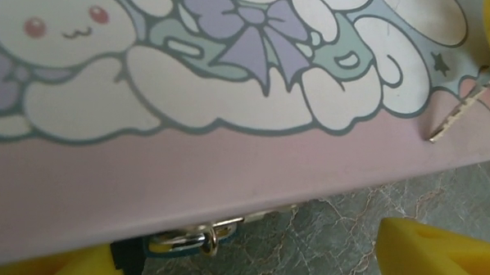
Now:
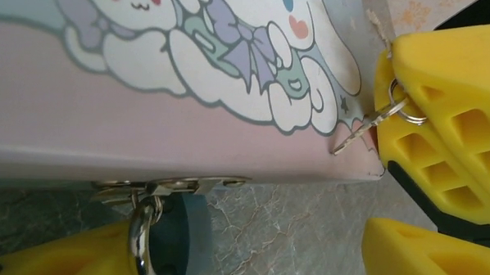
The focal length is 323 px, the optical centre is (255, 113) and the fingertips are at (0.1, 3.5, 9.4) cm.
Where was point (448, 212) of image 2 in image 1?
out of view
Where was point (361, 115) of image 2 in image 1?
[475, 70]
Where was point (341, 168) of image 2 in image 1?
[447, 155]
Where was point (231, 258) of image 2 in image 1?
[349, 253]
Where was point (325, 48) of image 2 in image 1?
out of view
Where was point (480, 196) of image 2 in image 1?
out of view
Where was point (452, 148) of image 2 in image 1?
out of view
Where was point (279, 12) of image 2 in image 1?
out of view
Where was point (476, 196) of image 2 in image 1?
out of view
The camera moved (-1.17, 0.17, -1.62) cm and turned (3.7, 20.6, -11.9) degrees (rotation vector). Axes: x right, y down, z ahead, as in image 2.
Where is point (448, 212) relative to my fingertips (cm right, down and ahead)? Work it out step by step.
In image 1: out of view, so can't triangulate
Depth ≈ 10.8 cm
Right of the camera = (x − centre x) × depth ÷ focal length = (448 − 255) × 10.8 ÷ 323 = 6.5 cm
Down from the camera = (y − centre y) × depth ÷ focal length = (212 − 113) × 10.8 ÷ 323 = 3.3 cm
From the fingertips = (right, down, depth) − fingertips = (6.5, 3.3, 10.8) − (0.1, 3.5, 9.4) = (6.4, -0.2, 1.4) cm
Between the fingers? no
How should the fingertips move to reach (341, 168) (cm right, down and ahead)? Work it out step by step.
In image 1: (447, 155)
Lens distortion: small
Without the rotation = (447, 155) rotated by (-3.7, -20.6, 11.9) degrees = (302, 193)
Shift in x = 302 − 341 = -39 px
Pixels from centre = 302 − 255 = 47 px
Depth = (focal length × move right − pixels from centre × move ahead) ÷ shift = (323 × (-1.17) − 47 × (-1.62)) ÷ (-39) = (-377.91 − (-76.14)) ÷ (-39) = -301.77 ÷ (-39) = 7.7 cm
Right of the camera = (x − centre x) × depth ÷ focal length = (341 − 255) × 7.7 ÷ 323 = 2.1 cm
Down from the camera = (y − centre y) × depth ÷ focal length = (168 − 113) × 7.7 ÷ 323 = 1.3 cm
From the fingertips = (right, down, depth) − fingertips = (2.1, 1.3, 7.7) − (0.1, 3.5, 9.4) = (2.0, -2.2, -1.7) cm
Between the fingers? no
